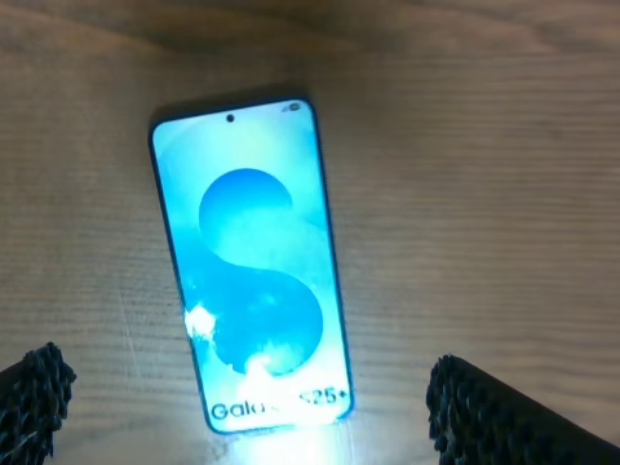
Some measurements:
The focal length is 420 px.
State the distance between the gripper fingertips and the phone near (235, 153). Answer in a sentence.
The phone near (235, 153) is located 4.4 inches from the end effector's fingertips.
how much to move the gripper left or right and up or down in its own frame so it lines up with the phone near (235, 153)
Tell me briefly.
You'd move 0.2 inches to the left and 0.9 inches up.
